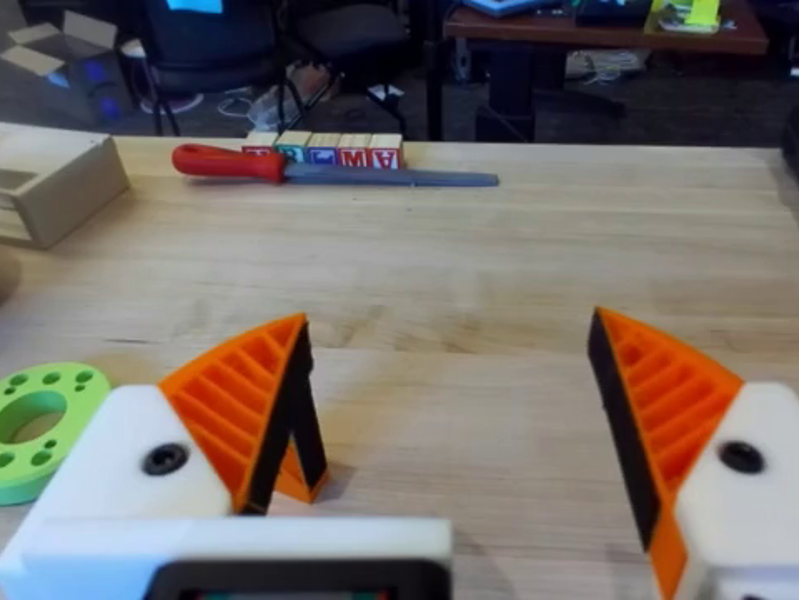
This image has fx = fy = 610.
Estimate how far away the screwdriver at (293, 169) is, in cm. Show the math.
Actual span: about 26.8 cm
Edge pixels: (171, 157), (458, 186)
Apparent span = sqrt((458 - 171)^2 + (186 - 157)^2) = 288 px
Distance from the camera = focal length * actual span / apparent span = 610 * 26.8 / 288 = 56.8 cm
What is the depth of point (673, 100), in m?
2.888
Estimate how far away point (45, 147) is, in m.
0.530
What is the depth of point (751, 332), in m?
0.416
